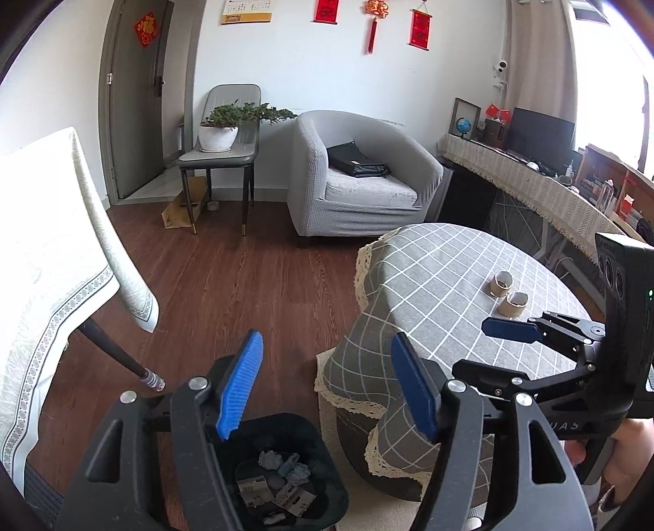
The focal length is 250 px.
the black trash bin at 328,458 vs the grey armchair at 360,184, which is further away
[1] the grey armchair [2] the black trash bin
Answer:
1
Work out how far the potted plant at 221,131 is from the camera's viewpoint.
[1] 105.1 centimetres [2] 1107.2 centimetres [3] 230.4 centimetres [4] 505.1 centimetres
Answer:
1
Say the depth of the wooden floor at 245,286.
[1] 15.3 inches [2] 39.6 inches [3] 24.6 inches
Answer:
2
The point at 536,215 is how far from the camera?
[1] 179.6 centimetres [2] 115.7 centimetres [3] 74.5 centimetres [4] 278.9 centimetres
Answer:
2
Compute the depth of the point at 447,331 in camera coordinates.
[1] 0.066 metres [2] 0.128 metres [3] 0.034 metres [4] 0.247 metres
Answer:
4
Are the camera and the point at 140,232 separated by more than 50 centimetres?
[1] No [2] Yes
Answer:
2
